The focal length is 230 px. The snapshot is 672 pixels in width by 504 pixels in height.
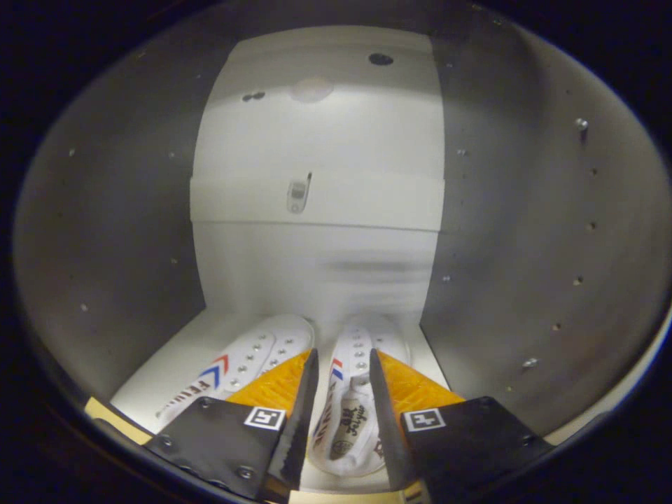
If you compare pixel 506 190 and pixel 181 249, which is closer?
pixel 506 190

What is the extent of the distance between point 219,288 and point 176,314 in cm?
8.6

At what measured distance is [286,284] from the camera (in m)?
0.31

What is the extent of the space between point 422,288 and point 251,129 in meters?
0.35

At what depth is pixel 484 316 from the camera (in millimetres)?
139

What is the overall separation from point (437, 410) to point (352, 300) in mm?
246

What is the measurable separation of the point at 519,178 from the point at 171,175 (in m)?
0.37

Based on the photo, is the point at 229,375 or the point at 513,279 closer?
the point at 513,279

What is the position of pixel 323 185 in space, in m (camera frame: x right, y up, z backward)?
(-0.017, 0.094, -0.271)

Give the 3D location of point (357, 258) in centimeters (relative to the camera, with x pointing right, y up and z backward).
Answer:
(2.7, -1.0, -29.0)

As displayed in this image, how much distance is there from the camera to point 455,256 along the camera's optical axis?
20.7 centimetres

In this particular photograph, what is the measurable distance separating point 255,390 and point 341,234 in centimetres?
22.6

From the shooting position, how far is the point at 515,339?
3.74 inches

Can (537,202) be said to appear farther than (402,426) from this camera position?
Yes

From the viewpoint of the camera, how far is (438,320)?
23.1 cm

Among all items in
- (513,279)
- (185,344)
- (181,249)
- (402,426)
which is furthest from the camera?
(181,249)

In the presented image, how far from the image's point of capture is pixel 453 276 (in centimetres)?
20.8

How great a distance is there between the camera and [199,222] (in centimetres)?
29.4

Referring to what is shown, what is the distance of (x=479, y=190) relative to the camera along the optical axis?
15.8 centimetres

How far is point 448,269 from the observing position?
0.732 ft

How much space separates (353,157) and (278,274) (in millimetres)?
201

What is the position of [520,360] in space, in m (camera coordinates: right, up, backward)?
(0.104, -0.071, -0.084)

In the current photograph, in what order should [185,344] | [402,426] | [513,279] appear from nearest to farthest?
1. [402,426]
2. [513,279]
3. [185,344]
